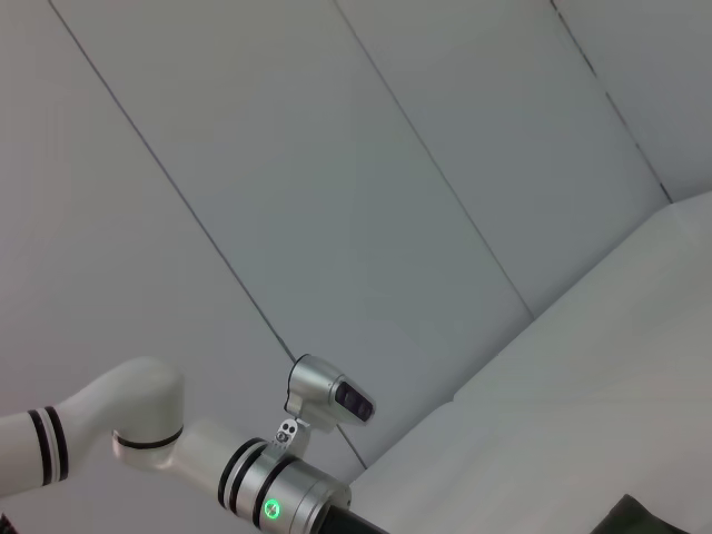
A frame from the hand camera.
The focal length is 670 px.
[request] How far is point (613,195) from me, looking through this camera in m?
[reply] Approx. 1.233 m
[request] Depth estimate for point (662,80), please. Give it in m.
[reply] Approx. 1.148 m
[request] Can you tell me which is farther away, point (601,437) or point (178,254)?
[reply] Point (178,254)
